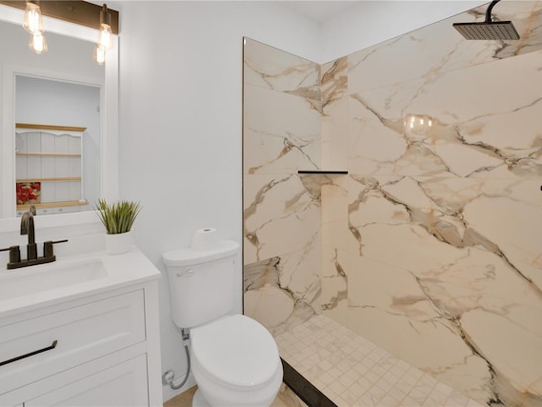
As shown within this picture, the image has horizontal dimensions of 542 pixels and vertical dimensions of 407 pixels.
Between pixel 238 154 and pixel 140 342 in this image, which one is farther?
pixel 238 154

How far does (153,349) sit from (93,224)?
705 millimetres

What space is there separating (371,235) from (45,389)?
1871 mm

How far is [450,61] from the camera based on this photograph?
5.34 ft

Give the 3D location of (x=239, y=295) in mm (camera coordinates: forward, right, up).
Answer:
(1965, -211, -625)

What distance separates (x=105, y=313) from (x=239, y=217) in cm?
103

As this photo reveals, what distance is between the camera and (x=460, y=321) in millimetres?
1650

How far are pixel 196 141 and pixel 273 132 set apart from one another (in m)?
0.61

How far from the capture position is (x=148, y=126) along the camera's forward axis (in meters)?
1.55

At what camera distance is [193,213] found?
68.1 inches

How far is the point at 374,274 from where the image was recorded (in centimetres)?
207

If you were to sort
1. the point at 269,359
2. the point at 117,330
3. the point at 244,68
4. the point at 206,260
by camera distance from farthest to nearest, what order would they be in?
the point at 244,68, the point at 206,260, the point at 269,359, the point at 117,330

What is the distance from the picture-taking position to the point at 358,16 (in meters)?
2.07

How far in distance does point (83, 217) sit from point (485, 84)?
215 cm

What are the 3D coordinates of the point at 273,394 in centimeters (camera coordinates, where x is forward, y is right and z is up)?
(122, 1, -80)

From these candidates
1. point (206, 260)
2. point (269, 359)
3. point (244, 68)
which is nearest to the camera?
point (269, 359)

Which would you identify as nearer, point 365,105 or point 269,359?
point 269,359

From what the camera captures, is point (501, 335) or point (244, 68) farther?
point (244, 68)

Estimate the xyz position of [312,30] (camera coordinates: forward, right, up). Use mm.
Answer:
(2293, 335, 1377)

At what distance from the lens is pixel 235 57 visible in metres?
1.86

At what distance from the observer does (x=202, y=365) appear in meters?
1.26

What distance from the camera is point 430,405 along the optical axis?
5.17 ft

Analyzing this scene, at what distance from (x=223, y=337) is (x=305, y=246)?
107 centimetres
